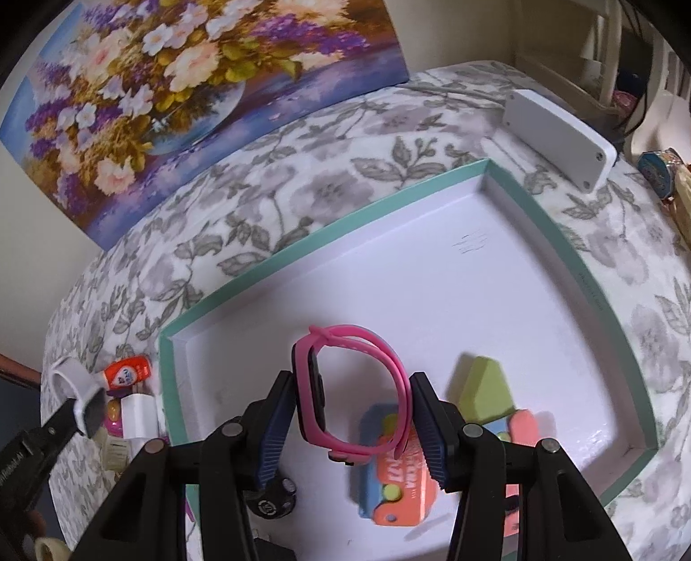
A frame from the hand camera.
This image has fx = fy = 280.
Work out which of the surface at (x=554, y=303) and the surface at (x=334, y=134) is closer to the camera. surface at (x=554, y=303)
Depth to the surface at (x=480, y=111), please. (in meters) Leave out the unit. 0.234
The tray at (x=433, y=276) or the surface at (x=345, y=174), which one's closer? tray at (x=433, y=276)
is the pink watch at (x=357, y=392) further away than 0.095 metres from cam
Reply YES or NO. YES.
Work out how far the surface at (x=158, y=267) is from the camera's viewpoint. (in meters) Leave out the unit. 0.269
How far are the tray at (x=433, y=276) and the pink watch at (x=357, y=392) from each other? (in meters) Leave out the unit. 0.087
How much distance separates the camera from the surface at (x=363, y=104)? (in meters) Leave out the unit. 0.290
